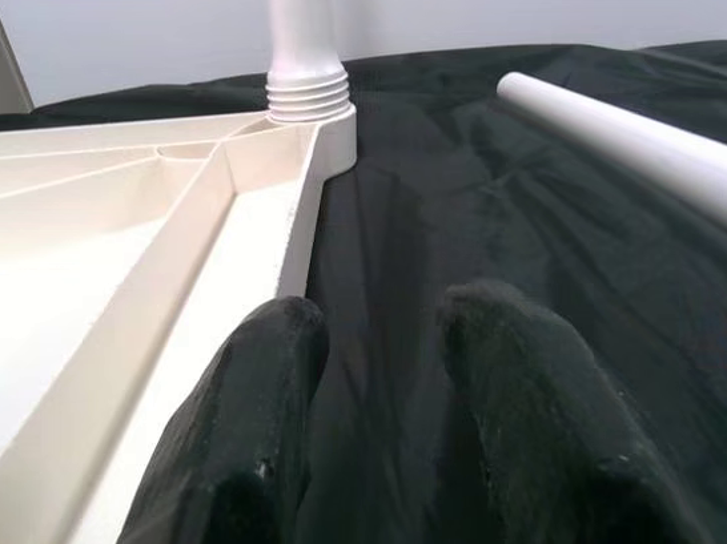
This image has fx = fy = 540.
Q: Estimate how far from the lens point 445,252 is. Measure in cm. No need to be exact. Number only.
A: 24
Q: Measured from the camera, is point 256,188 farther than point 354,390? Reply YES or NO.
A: YES.
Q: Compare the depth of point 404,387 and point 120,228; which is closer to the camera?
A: point 404,387
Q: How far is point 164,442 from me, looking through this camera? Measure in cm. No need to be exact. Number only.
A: 7
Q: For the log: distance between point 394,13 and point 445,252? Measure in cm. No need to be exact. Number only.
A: 37
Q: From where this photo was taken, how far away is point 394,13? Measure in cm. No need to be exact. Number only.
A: 52
